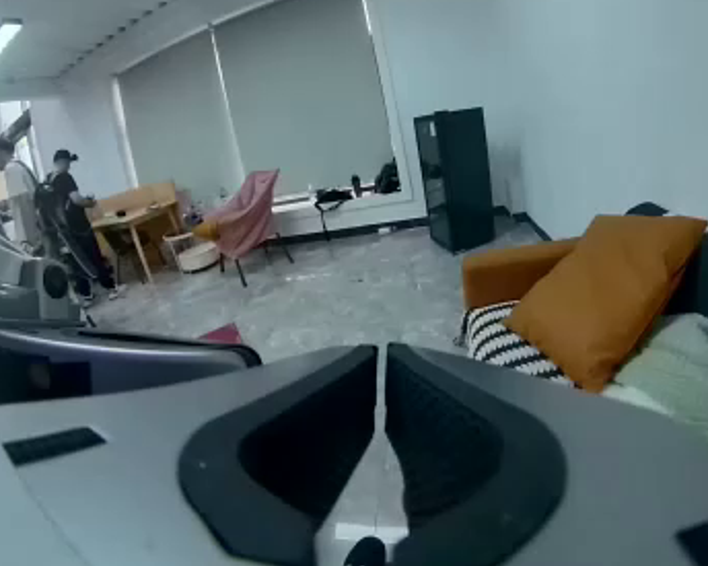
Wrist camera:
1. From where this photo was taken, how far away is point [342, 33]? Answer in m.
about 2.315 meters
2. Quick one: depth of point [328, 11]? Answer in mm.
about 2230 millimeters
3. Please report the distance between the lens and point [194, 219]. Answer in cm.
about 320.7 centimeters
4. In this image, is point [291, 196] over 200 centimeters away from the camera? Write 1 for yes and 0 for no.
1
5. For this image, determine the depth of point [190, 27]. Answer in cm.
about 244.6 centimeters
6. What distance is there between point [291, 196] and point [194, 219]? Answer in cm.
about 109.6 centimeters
